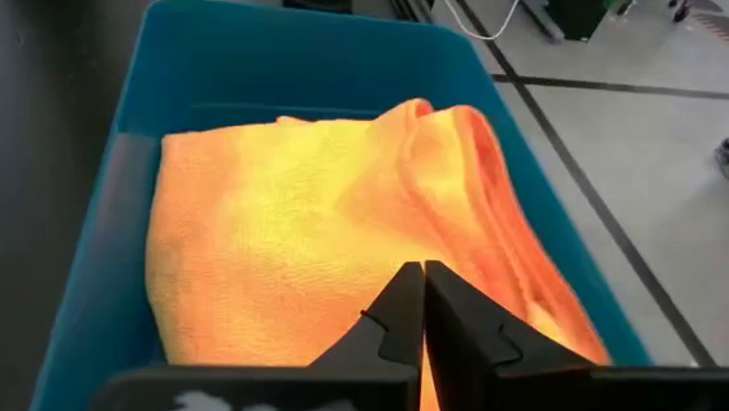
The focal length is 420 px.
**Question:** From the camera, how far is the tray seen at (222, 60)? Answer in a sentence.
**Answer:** In this image, the depth of the tray seen at (222, 60) is roughly 24.8 centimeters.

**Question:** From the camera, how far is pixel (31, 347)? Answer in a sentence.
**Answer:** In this image, the depth of pixel (31, 347) is roughly 17.6 centimeters.

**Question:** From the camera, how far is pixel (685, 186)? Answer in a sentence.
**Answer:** In this image, the depth of pixel (685, 186) is roughly 179.9 centimeters.

